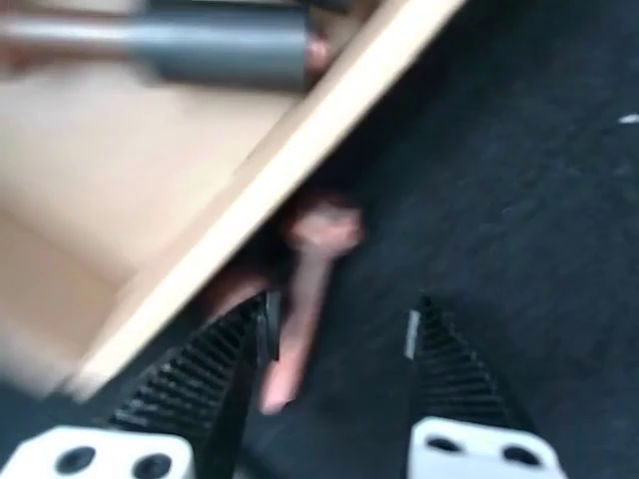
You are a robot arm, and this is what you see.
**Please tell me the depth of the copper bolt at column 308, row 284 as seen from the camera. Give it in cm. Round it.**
13 centimetres

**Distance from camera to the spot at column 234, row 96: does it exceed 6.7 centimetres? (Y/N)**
Y

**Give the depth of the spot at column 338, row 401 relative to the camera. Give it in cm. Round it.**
16 centimetres

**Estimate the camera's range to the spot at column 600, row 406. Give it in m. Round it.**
0.16 metres

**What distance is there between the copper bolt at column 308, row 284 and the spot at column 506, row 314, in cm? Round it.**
6 centimetres

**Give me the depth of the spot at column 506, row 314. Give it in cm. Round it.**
14 centimetres

